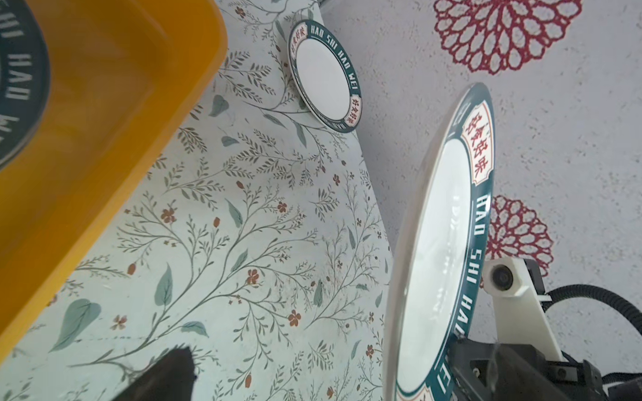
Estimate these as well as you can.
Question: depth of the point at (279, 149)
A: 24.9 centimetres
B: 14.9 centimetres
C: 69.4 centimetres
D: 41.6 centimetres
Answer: D

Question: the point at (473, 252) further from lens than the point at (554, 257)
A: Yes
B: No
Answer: B

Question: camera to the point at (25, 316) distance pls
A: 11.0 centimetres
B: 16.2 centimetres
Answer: B

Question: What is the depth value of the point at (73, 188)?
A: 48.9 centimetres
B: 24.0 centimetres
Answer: B

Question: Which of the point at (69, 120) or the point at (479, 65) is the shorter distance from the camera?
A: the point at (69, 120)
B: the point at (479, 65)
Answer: A

